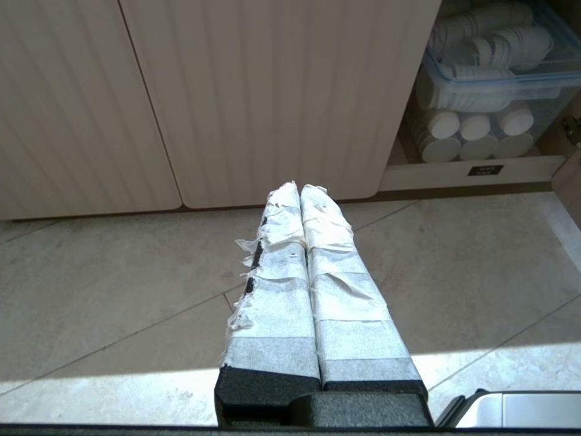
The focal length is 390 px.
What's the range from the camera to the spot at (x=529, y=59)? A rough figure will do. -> 84 cm
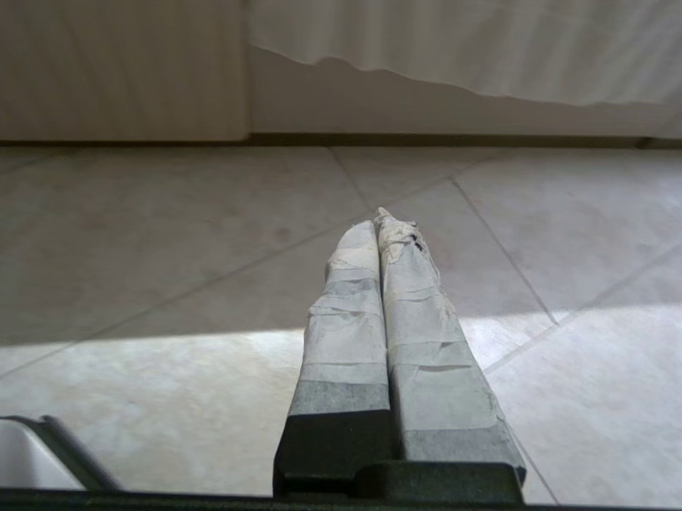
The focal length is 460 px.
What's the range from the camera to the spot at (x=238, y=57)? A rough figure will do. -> 64 cm
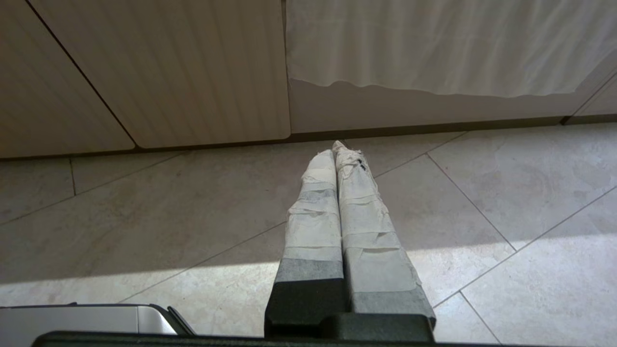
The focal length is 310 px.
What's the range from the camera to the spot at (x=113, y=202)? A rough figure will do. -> 82 cm
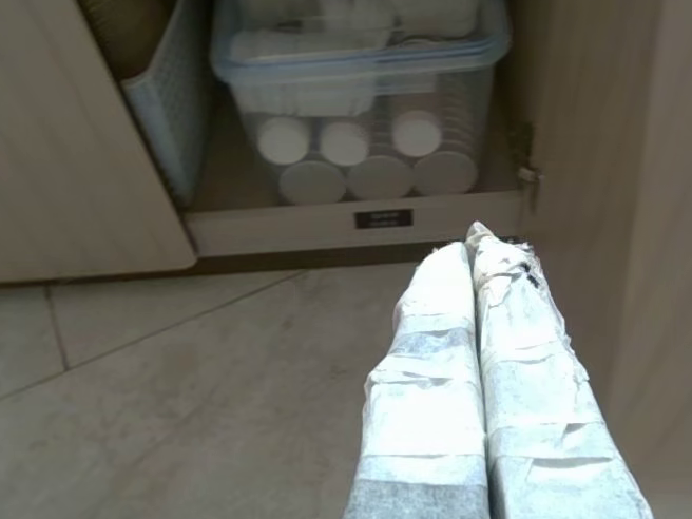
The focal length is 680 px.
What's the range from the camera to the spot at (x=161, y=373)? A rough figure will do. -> 84 cm
